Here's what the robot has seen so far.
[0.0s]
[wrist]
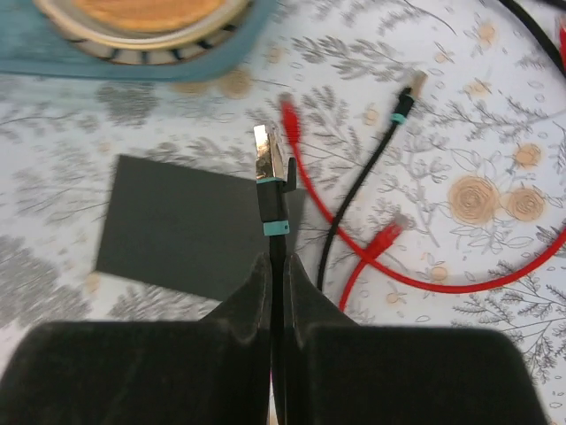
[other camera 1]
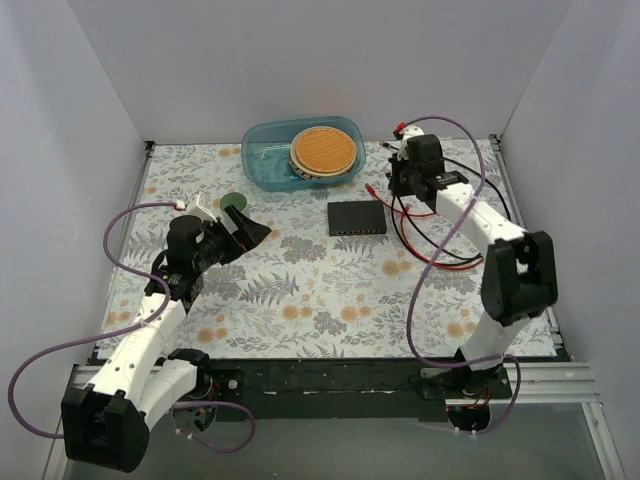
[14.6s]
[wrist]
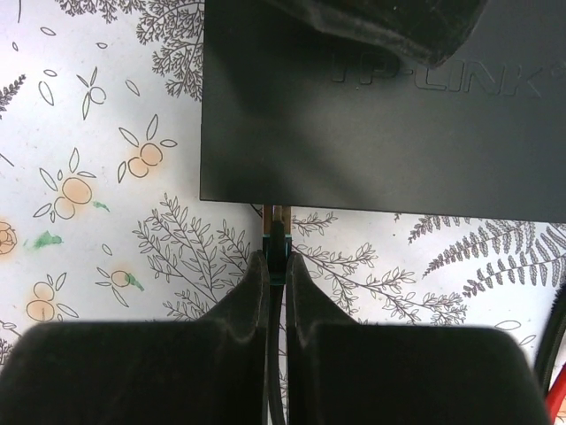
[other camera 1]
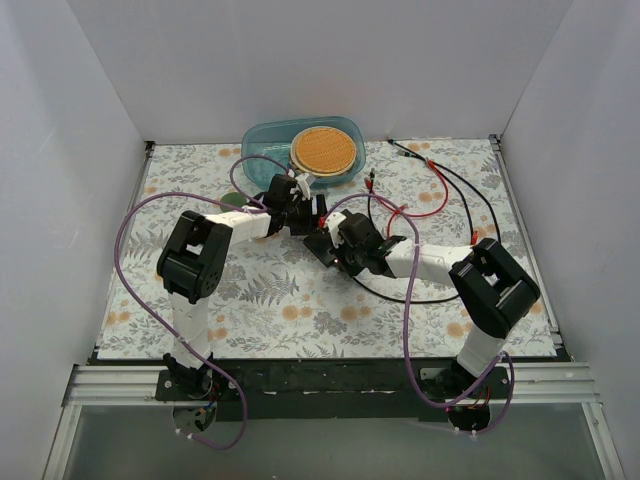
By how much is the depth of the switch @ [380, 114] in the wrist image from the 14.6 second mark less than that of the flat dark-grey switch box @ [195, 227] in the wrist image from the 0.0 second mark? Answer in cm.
15.4 cm.
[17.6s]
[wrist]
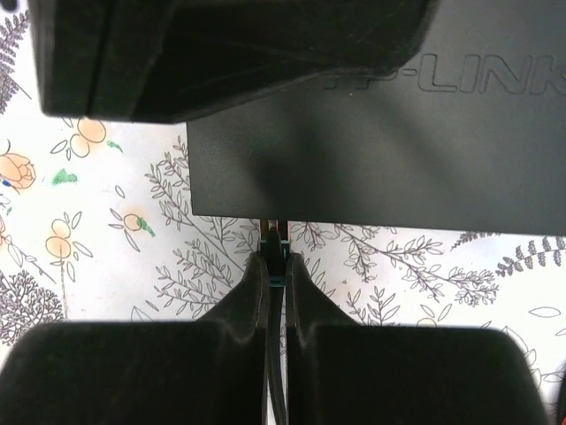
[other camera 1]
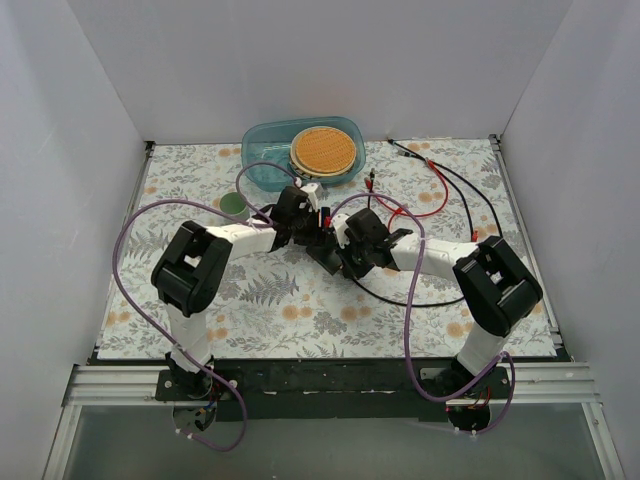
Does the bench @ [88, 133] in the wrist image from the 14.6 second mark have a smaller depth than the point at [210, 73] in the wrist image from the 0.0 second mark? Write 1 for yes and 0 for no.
1
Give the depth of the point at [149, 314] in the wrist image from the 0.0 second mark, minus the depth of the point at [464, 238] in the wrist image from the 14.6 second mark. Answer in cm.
14.0 cm.
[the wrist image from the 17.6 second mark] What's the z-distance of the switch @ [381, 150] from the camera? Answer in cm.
11.1 cm.
